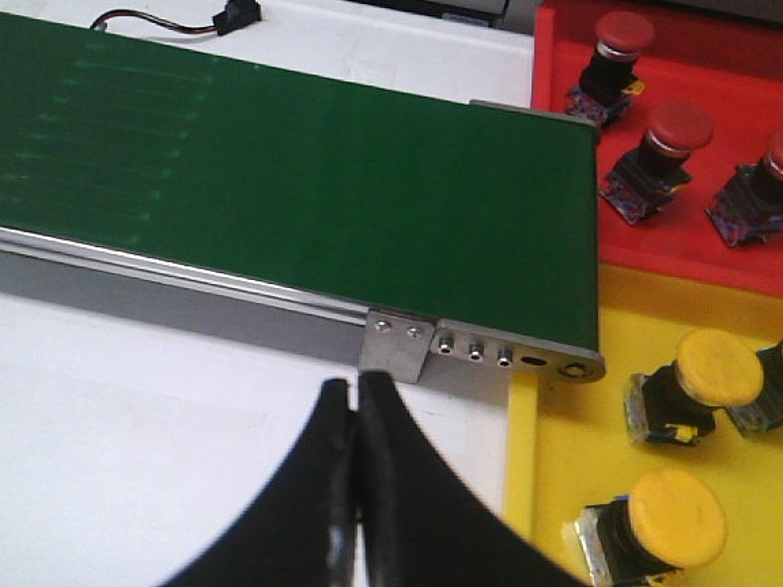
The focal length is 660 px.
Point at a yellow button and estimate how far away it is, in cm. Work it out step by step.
Pixel: (676, 515)
Endpoints: (653, 555), (701, 482)
Apparent size = √((701 - 653)² + (555 - 482)²) = 87 px
Physical size ≈ 3.6 cm
Distance from the camera = focal length · physical size / apparent size = 660 · 3.6 / 87 = 27.3 cm
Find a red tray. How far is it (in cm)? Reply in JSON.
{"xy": [727, 67], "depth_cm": 53.0}
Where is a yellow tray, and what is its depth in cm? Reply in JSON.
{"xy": [574, 458], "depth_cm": 34.9}
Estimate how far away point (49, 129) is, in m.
0.364
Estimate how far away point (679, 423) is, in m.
0.328
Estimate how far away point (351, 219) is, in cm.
34.5
